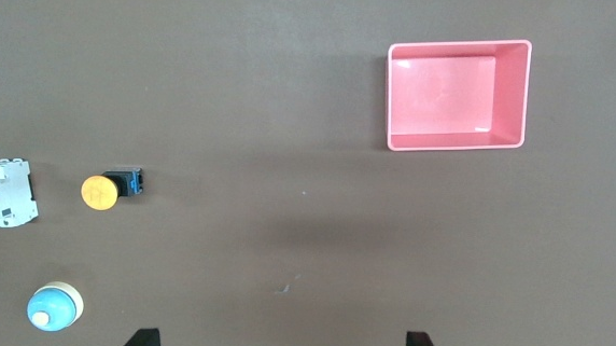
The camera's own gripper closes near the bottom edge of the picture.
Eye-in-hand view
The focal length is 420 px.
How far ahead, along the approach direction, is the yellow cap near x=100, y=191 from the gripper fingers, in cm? Close to 29.8 centimetres.
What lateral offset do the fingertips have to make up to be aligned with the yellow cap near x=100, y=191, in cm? Maybe 22.2 centimetres to the left.
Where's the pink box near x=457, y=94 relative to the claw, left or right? For the pink box near x=457, y=94, it's right.
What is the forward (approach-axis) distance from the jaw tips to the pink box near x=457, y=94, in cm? Roughly 35.1 centimetres.
